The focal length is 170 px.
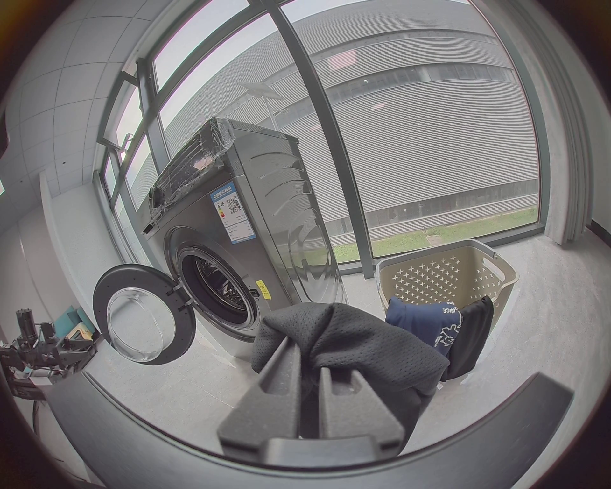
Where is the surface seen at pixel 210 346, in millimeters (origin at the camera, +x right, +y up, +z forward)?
(-613, -658, 860)

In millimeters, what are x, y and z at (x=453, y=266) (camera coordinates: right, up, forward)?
(527, -83, 464)

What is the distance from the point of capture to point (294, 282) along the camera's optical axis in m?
0.38

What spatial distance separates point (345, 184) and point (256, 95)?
0.84 meters

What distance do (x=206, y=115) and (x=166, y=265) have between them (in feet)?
3.93

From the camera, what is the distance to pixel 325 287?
535 mm

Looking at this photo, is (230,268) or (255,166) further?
(230,268)

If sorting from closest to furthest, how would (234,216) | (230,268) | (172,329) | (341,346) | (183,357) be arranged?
(341,346) < (234,216) < (230,268) < (172,329) < (183,357)

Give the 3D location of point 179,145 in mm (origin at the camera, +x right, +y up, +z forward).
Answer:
(-1174, 910, 1149)

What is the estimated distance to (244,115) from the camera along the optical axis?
898 millimetres

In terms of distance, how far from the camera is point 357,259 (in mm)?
1137

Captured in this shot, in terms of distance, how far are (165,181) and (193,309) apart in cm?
51.1

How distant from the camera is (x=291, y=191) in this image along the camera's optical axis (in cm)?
44.4

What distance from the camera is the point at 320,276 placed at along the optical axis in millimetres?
514

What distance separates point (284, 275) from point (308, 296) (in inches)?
4.59

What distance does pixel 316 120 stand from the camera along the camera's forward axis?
30.99 inches

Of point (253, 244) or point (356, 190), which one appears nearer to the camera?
point (253, 244)

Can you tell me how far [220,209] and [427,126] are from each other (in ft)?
3.48

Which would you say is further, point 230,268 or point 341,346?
point 230,268

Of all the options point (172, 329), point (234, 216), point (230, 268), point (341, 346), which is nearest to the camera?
point (341, 346)

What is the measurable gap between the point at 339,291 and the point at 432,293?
381 mm

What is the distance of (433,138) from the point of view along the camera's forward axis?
0.66 meters

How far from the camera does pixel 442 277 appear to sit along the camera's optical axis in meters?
0.49
